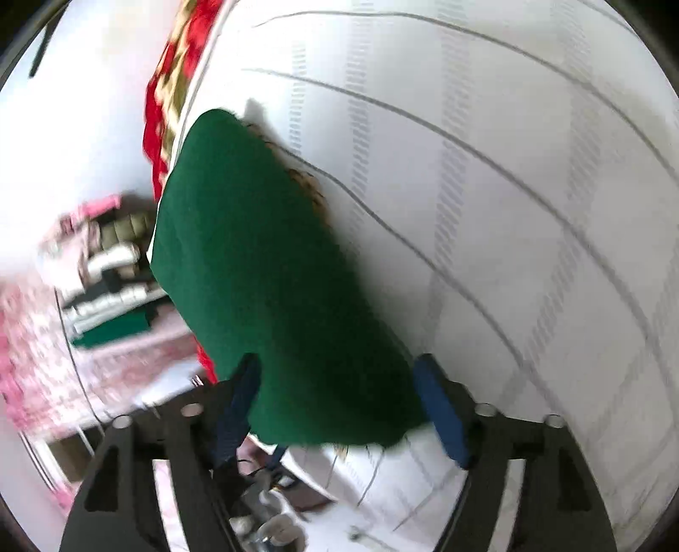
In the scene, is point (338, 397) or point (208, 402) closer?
point (208, 402)

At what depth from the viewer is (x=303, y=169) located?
16.9 centimetres

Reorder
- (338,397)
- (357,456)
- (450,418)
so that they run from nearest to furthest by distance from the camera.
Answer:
(450,418), (338,397), (357,456)

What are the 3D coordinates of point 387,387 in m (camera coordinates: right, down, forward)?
(0.032, 0.061, 0.149)

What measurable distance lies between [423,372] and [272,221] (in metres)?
0.120

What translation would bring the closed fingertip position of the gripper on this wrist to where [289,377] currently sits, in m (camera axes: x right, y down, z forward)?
(-0.028, 0.018, 0.021)

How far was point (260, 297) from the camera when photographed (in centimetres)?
15.4

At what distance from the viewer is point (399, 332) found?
14.9 cm

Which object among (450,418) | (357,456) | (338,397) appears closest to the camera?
(450,418)

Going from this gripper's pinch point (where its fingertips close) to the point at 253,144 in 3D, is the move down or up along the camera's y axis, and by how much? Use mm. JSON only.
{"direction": "up", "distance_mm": 138}

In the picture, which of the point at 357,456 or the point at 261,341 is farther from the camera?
the point at 357,456

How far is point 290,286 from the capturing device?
153 mm

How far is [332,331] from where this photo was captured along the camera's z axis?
0.496ft

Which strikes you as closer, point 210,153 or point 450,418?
point 450,418

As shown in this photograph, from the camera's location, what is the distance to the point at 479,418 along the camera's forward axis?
6.8 centimetres

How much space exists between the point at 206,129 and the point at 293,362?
0.621ft

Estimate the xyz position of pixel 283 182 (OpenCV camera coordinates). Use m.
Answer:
(-0.033, -0.067, 0.159)

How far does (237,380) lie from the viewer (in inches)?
3.53

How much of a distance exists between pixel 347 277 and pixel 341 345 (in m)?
0.041

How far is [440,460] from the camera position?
146 mm

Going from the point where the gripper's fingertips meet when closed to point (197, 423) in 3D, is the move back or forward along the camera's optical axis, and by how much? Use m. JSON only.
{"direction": "back", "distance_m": 0.064}

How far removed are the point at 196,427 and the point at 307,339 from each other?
0.090 meters

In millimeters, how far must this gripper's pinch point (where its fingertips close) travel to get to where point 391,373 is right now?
42

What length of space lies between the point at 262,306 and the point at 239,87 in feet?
0.754

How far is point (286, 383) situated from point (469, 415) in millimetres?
110

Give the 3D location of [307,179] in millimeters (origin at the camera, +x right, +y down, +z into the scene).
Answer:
(-19, -73, 170)

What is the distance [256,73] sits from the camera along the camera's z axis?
175 mm
